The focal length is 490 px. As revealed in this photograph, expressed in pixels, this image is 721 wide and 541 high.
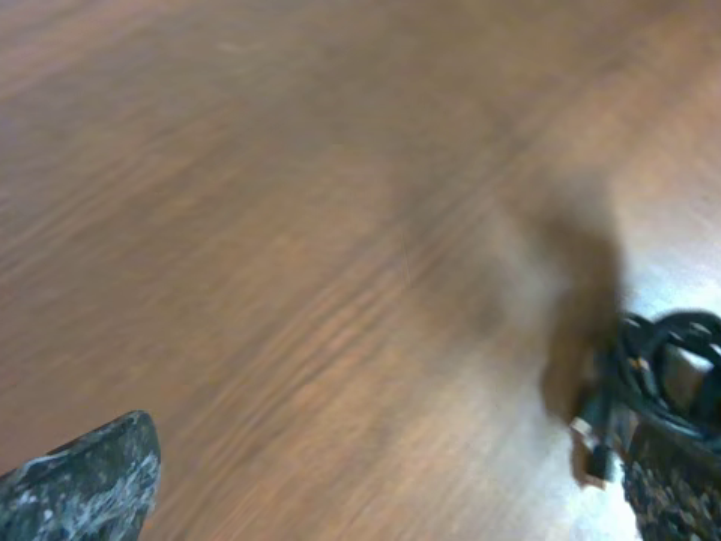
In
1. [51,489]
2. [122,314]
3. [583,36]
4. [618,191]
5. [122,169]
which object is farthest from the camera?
[583,36]

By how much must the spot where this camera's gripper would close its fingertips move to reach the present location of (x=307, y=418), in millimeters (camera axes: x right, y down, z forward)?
(-38, 53, 194)

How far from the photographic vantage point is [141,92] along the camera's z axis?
35.0cm

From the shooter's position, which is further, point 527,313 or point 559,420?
point 527,313

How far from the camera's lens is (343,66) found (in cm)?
38.9

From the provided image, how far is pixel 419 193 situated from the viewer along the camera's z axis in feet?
1.175

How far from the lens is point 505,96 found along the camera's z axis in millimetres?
408

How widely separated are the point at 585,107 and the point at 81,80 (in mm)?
397

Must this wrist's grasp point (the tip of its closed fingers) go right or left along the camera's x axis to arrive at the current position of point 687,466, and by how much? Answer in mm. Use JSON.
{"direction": "right", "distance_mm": 45}

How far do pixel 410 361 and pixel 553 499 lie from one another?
12.4 cm

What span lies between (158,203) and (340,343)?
0.482 ft

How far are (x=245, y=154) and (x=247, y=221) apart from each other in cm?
5.2

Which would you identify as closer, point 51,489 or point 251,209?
point 51,489

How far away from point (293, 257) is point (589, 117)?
29.3 cm

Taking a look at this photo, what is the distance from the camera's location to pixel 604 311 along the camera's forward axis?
34.8cm

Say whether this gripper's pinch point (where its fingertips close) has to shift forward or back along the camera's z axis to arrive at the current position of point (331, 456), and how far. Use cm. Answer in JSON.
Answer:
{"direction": "forward", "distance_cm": 18.8}

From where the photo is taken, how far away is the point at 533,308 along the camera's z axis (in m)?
0.339

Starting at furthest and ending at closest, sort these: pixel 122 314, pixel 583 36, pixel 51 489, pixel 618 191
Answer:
pixel 583 36, pixel 618 191, pixel 122 314, pixel 51 489

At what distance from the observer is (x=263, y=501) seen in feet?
0.886

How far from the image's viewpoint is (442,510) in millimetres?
282

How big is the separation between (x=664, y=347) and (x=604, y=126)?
205 millimetres

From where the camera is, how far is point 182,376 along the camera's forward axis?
287mm

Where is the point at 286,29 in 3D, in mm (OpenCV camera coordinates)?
(-58, -192, 393)

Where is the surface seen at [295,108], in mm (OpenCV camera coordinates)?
(-48, -120, 367)

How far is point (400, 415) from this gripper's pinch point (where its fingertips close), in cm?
21.1

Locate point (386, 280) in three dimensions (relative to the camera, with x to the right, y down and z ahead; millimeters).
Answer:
(18, 7, 329)

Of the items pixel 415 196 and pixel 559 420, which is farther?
pixel 415 196
